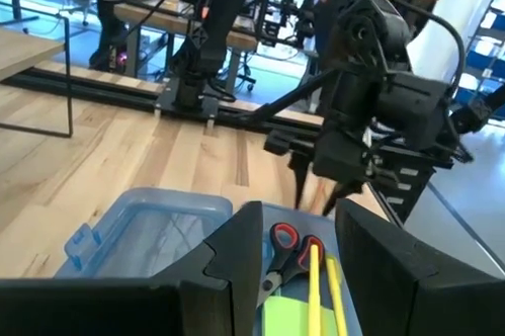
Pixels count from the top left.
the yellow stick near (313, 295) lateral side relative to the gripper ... Right.
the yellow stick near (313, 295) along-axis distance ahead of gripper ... 17 centimeters.
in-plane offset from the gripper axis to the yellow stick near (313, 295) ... Right by 4 centimeters / down by 19 centimeters.
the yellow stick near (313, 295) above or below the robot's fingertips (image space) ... Below.
